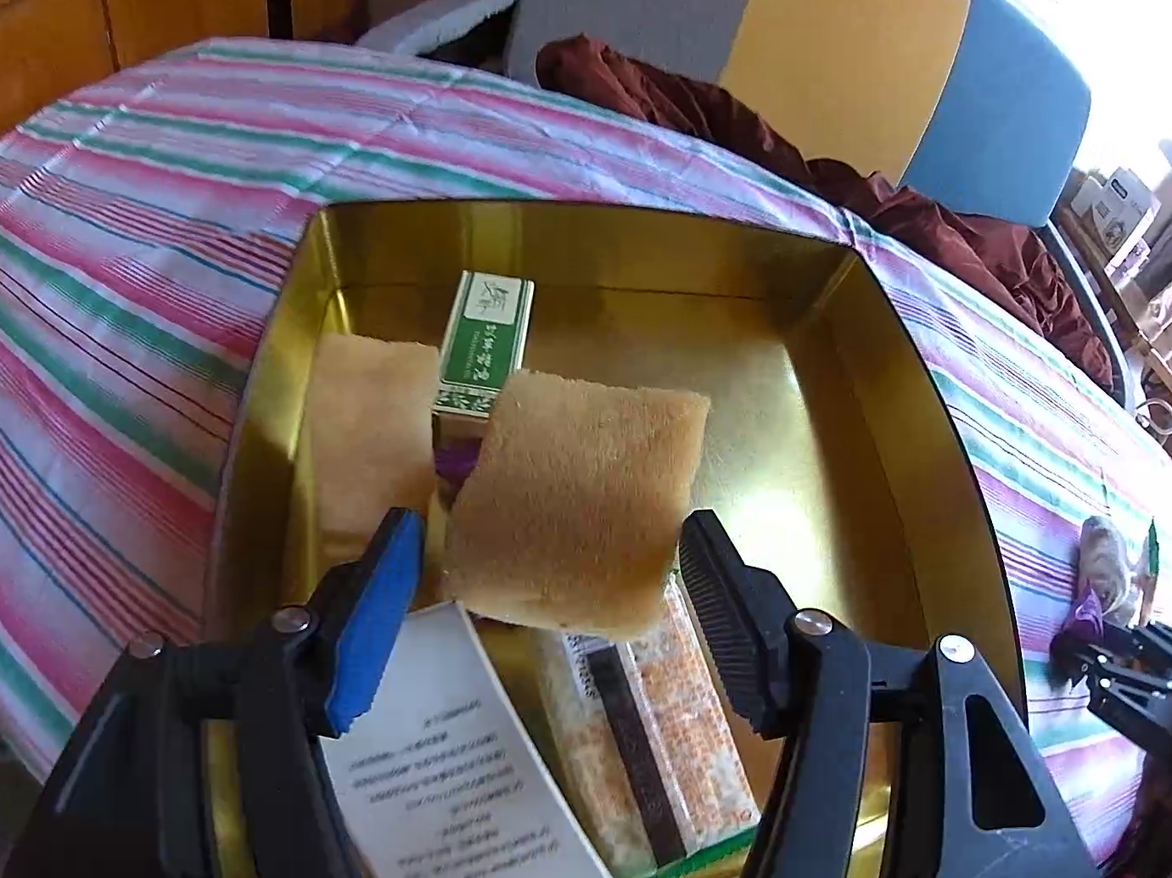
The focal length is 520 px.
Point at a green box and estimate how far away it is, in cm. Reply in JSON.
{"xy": [485, 347], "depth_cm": 19.5}
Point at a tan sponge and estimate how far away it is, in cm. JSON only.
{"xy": [579, 500], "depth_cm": 11.5}
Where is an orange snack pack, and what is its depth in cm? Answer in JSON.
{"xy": [655, 720], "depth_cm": 12.9}
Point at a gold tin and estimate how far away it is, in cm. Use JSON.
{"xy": [850, 330], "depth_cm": 25.1}
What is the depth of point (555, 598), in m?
0.109
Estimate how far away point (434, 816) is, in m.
0.084
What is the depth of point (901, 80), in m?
0.640
